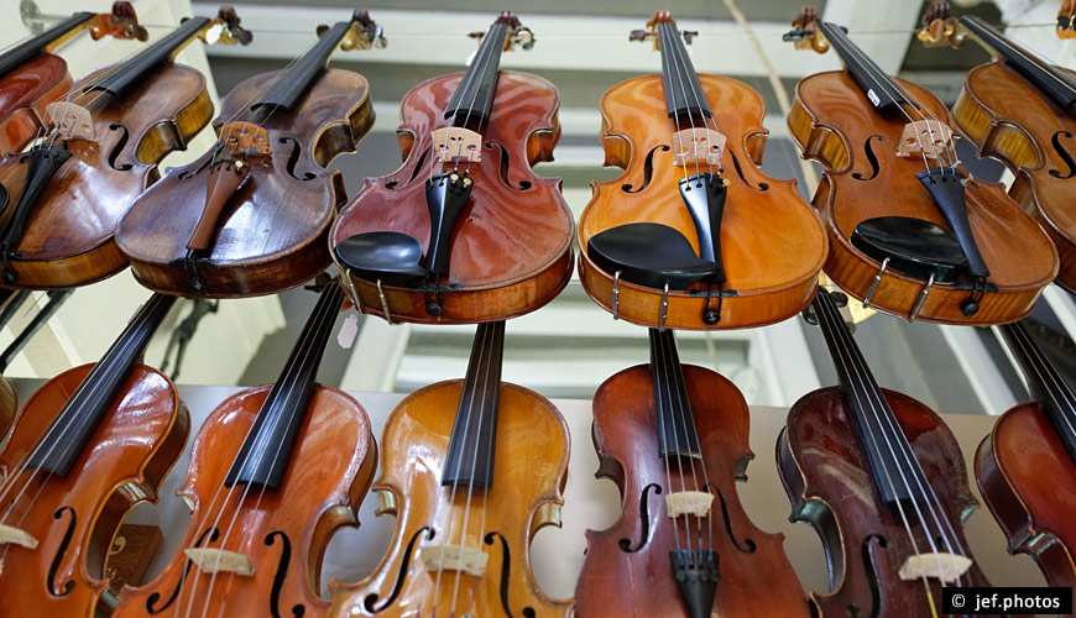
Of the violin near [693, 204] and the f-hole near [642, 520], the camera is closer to the f-hole.
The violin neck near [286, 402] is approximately 3.7cm in width.
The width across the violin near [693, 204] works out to 20.3cm.
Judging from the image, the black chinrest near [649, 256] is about 11.2cm long.
